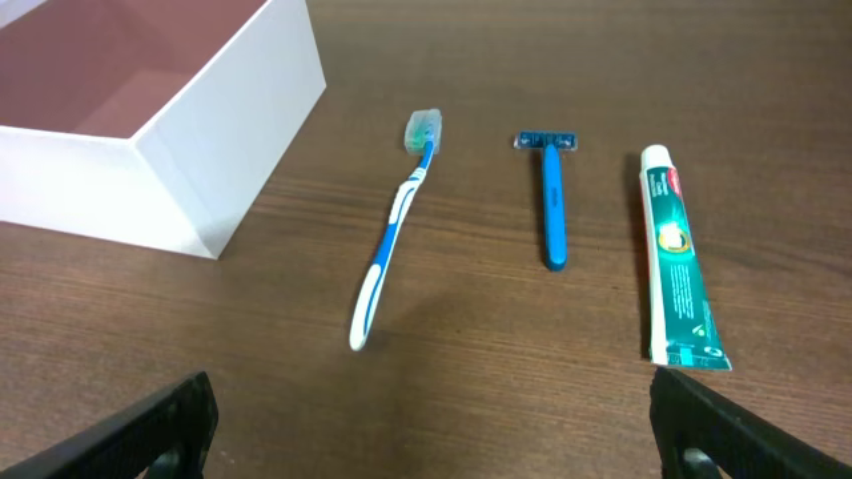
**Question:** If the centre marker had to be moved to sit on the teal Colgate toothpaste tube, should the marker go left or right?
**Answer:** Right

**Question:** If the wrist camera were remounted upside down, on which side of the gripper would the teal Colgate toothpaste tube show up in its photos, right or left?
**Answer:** Left

